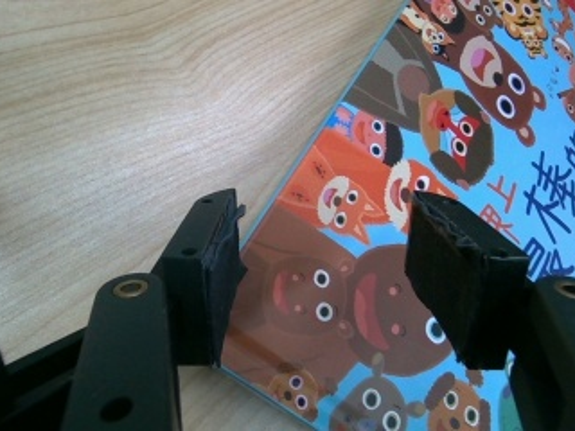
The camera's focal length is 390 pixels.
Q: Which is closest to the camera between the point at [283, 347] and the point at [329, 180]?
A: The point at [283, 347]
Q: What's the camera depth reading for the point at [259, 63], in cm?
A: About 15.5 centimeters
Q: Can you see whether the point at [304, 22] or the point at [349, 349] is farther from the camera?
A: The point at [304, 22]
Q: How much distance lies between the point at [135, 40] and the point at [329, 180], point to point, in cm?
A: About 8.4 centimeters
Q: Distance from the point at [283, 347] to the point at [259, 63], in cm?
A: About 10.8 centimeters
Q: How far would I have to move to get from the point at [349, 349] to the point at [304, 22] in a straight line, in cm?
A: About 13.6 centimeters
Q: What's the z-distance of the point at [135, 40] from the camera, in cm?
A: About 13.6 centimeters
